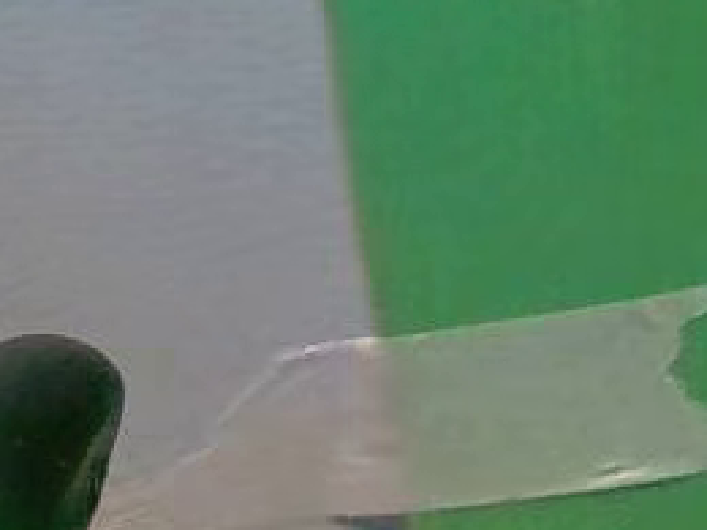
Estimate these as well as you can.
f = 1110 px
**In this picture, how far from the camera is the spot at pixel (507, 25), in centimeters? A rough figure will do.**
It's roughly 20 cm from the lens.

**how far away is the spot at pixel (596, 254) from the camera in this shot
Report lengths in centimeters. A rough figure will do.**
I'd estimate 21 cm.

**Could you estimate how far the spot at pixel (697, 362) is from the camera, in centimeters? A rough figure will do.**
22 cm from the camera.

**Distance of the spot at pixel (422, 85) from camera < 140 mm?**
Nope

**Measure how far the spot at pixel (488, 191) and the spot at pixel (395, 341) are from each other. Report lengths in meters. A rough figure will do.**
Roughly 0.04 m in a straight line.

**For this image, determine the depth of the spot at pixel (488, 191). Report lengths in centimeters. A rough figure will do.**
Depth: 21 cm.

